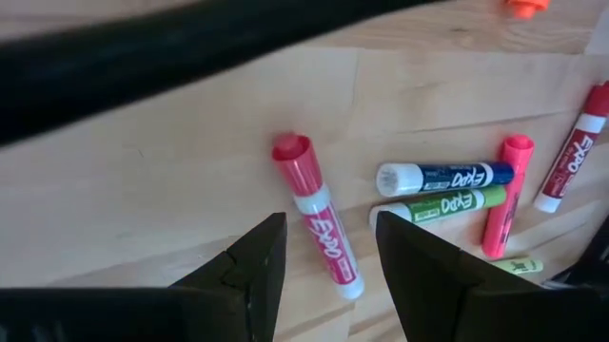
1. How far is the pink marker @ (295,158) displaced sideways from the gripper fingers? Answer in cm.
Just about 1.5 cm to the left.
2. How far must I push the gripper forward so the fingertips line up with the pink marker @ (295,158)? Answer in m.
0.026 m more.
